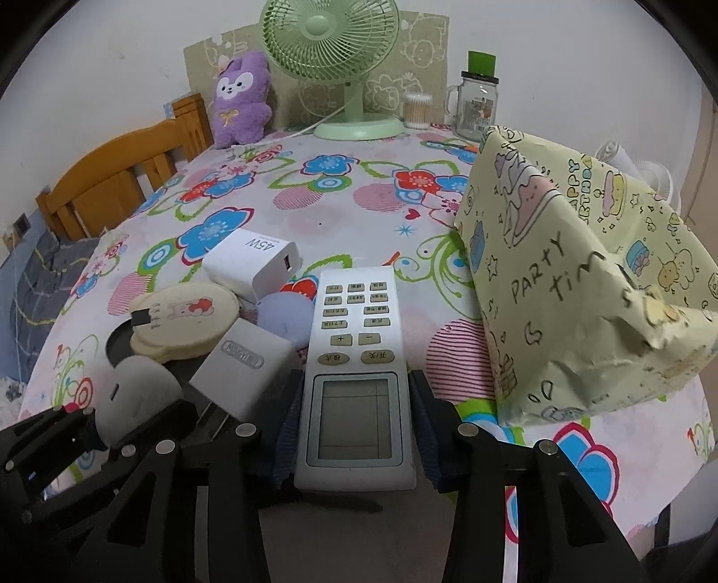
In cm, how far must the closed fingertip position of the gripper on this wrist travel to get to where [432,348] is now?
4.8

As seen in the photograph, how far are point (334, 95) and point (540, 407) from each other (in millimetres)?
644

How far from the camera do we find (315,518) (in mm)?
95

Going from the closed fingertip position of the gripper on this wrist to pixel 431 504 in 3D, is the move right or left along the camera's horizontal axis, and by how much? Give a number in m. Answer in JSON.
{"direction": "right", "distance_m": 0.032}

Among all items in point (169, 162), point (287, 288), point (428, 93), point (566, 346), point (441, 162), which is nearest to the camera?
point (566, 346)

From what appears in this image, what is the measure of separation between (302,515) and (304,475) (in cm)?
3.5

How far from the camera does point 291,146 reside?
405 mm

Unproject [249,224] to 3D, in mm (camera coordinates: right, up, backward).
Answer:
(-102, 79, -242)

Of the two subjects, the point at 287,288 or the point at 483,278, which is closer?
the point at 483,278

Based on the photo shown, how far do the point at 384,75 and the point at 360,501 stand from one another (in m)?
0.672

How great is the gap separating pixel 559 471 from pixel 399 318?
0.314ft

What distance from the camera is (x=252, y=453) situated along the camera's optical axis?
6.9 cm

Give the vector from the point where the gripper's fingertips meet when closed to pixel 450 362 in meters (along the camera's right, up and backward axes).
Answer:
(0.050, 0.006, -0.014)

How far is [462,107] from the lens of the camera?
1.251 ft

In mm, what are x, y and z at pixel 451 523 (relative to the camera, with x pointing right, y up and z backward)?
(42, -96, -89)

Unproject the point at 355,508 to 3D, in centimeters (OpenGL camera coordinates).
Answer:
(-0.1, -8.8, -9.8)

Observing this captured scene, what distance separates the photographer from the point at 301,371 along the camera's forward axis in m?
0.114

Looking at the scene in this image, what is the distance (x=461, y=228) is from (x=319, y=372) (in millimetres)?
149

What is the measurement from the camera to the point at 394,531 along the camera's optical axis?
0.090 m

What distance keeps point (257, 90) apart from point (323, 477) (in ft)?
1.983

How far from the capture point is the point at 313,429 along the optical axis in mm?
97

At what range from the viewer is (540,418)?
92mm

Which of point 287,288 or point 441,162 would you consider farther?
point 441,162

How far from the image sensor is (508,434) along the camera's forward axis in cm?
11.3

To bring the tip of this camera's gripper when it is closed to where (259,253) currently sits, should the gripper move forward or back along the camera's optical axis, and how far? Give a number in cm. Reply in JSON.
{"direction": "forward", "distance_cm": 4.2}

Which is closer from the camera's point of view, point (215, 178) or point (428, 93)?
point (215, 178)

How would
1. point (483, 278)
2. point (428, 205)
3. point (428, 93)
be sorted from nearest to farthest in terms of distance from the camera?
point (483, 278) < point (428, 205) < point (428, 93)
